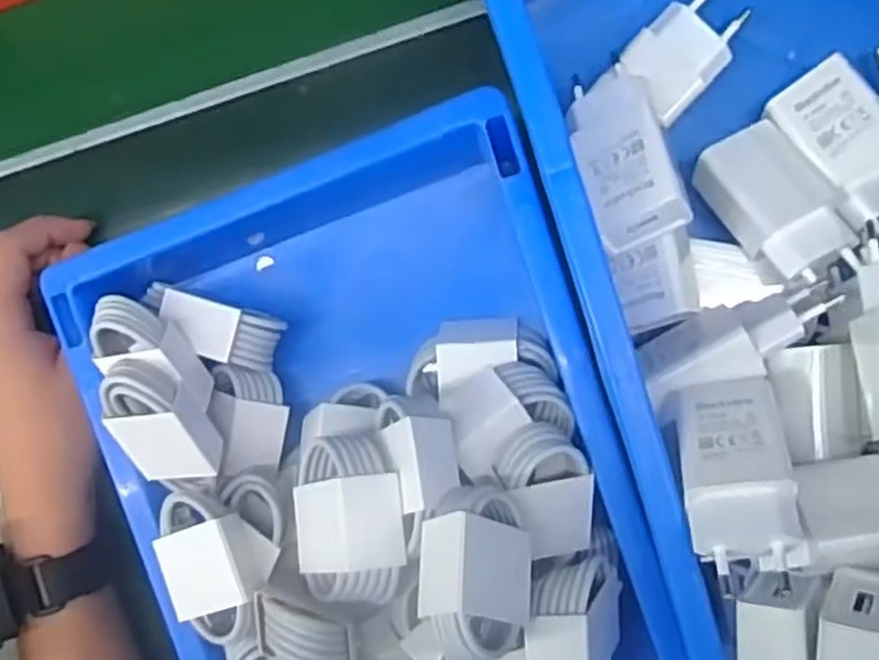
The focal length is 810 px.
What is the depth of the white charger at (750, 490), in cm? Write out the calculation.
Edge pixels: (726, 380), (761, 570)
Physical size ≈ 6.9 cm
Size in pixels = √((761 - 726)² + (570 - 380)²) = 193 px
Depth = focal length × physical size / size in pixels = 810 × 6.9 / 193 = 29.0 cm
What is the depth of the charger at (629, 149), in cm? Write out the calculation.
Edge pixels: (596, 81), (654, 239)
Physical size ≈ 6.8 cm
Size in pixels = √((654 - 596)² + (239 - 81)²) = 168 px
Depth = focal length × physical size / size in pixels = 810 × 6.8 / 168 = 32.8 cm
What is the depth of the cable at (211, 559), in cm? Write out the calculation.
Edge pixels: (232, 479), (231, 645)
Physical size ≈ 7.0 cm
Size in pixels = √((232 - 231)² + (645 - 479)²) = 166 px
Depth = focal length × physical size / size in pixels = 810 × 7.0 / 166 = 34.2 cm
